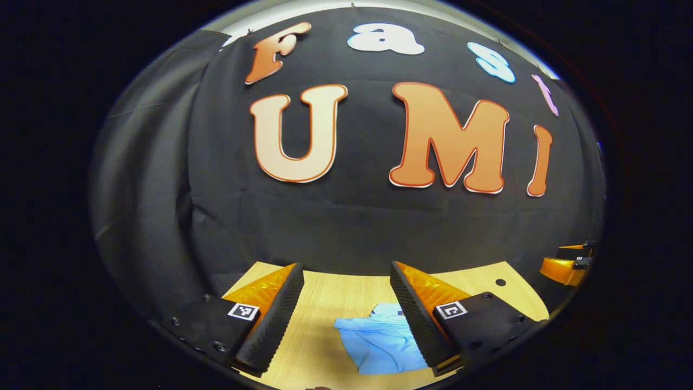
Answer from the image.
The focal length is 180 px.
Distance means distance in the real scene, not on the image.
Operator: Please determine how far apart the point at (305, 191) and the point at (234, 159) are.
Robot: 310mm
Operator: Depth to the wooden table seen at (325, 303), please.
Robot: 496mm
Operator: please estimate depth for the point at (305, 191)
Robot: 496mm
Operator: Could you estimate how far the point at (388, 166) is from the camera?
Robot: 419mm
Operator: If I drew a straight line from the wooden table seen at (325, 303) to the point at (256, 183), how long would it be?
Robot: 518mm
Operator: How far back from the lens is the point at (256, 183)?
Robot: 514mm
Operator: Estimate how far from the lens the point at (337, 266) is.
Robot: 556mm
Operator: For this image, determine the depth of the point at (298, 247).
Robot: 551mm
